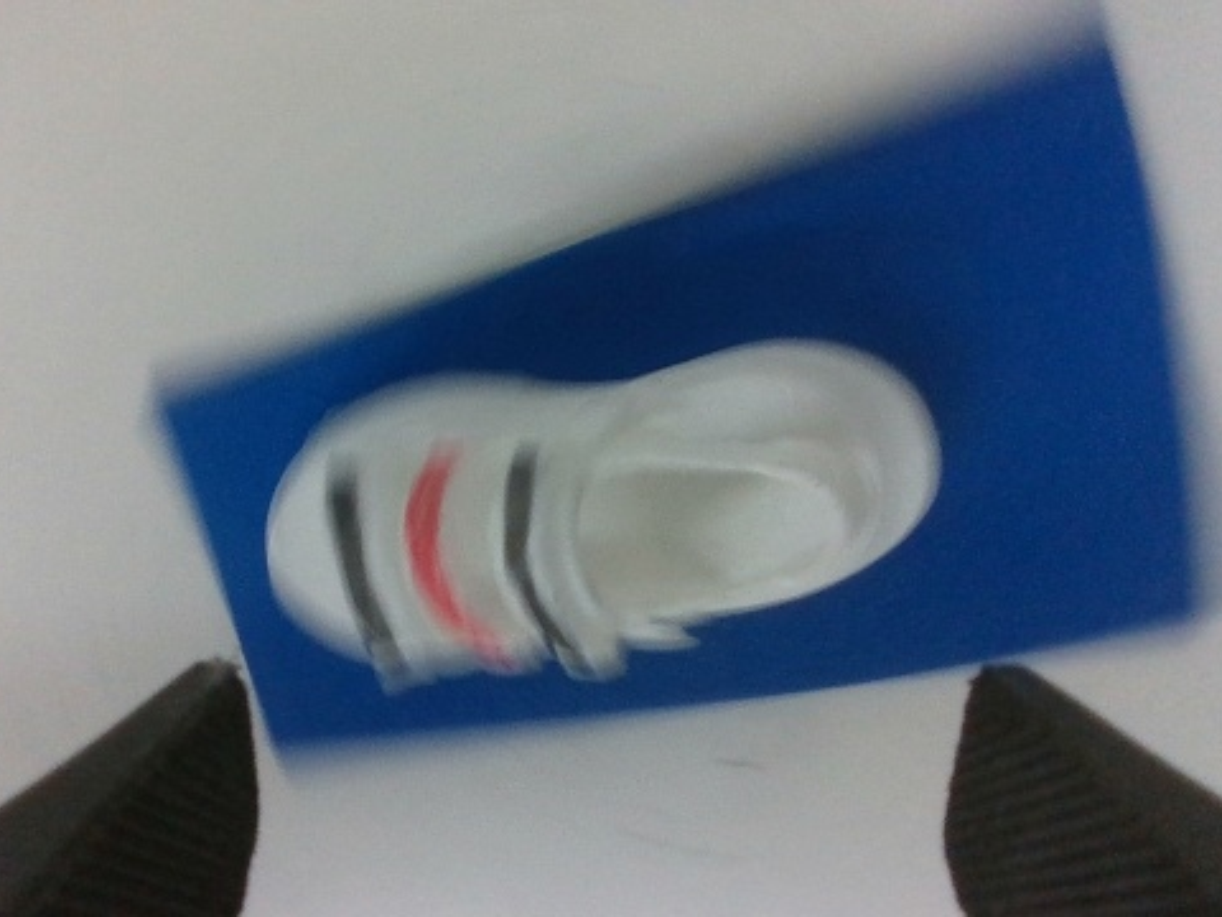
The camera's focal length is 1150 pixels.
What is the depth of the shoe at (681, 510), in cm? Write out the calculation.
True size ≈ 13.5 cm
Endpoints: (269, 558), (939, 481)
Size in pixels = √((939 − 269)² + (558 − 481)²) = 674 px
Distance = focal length × true size ÷ size in pixels = 1150 × 13.5 ÷ 674 = 23.0 cm
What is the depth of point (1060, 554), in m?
0.207
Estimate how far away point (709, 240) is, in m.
0.209
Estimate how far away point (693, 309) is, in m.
0.212
